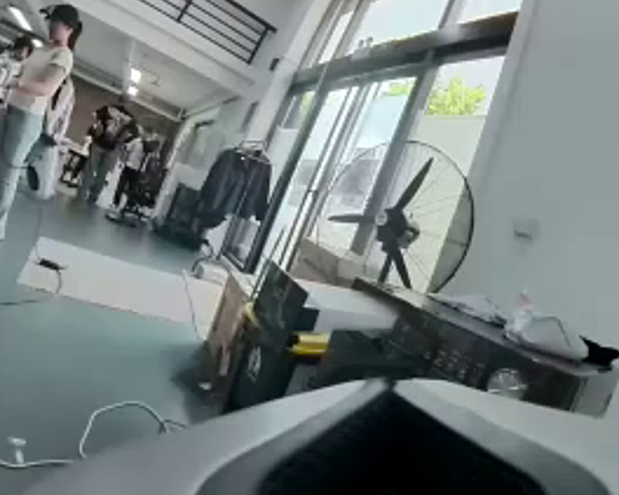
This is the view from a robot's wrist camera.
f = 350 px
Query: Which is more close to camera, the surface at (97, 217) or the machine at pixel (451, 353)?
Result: the machine at pixel (451, 353)
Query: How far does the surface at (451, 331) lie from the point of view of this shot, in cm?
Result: 63.6 cm
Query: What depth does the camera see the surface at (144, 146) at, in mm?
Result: 4841 mm
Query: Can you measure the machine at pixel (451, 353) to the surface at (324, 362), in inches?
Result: 15.4 in
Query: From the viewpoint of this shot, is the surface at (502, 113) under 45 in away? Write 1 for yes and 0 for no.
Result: 0
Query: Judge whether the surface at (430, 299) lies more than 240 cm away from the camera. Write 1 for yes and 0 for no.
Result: 0
